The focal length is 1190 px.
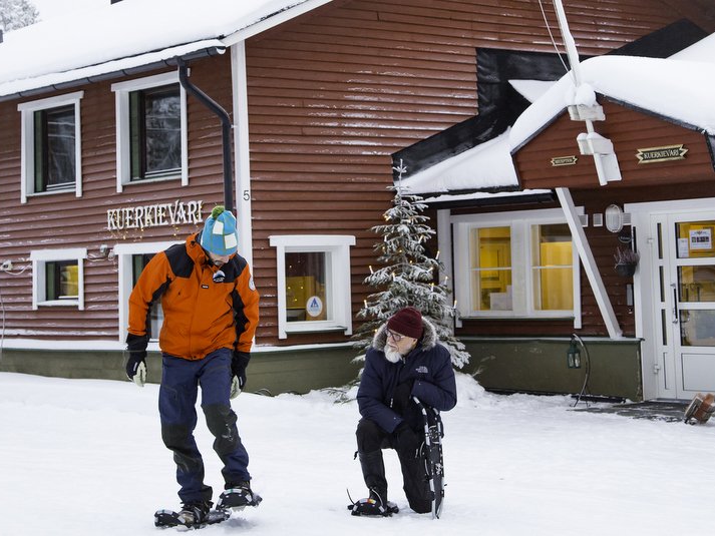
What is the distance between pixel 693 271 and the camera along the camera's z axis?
13760 mm

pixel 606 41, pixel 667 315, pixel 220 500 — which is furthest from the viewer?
pixel 606 41

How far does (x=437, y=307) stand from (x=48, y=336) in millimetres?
6482

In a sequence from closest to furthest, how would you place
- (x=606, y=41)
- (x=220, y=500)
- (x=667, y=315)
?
(x=220, y=500) < (x=667, y=315) < (x=606, y=41)

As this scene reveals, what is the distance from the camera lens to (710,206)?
13.4 m

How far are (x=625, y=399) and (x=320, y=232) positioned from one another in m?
4.28

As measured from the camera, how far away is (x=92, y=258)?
16.7 metres

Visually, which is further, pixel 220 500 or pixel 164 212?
pixel 164 212

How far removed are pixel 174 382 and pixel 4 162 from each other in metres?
12.1

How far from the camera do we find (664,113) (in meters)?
11.2

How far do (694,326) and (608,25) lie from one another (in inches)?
240

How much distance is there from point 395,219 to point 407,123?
5.40 ft

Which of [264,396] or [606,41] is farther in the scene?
[606,41]

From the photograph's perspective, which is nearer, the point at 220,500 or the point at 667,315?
the point at 220,500

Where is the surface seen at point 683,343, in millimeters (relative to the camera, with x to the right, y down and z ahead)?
(3774, 871, 13869)

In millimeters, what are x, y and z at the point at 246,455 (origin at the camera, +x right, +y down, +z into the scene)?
(-679, 1145, 7282)

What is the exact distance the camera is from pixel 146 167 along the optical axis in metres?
16.1

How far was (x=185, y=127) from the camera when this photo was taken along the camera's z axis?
15.2 meters

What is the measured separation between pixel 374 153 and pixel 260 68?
1.99 metres

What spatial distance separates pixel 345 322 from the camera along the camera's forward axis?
1537 centimetres

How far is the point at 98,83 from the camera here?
16.6 m

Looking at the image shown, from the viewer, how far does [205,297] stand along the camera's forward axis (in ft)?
23.7

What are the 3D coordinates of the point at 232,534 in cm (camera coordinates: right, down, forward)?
(-73, 155, 693)
